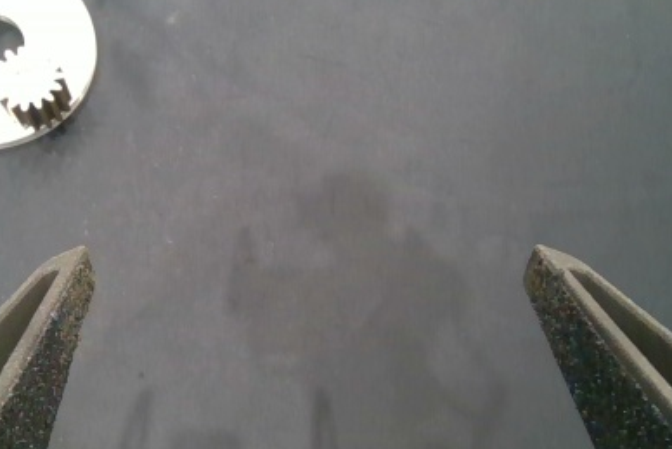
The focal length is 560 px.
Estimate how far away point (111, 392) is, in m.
0.326
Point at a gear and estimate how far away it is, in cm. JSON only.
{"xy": [35, 99], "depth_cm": 33.0}
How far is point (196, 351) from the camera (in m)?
0.335
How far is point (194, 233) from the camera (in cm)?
35.1
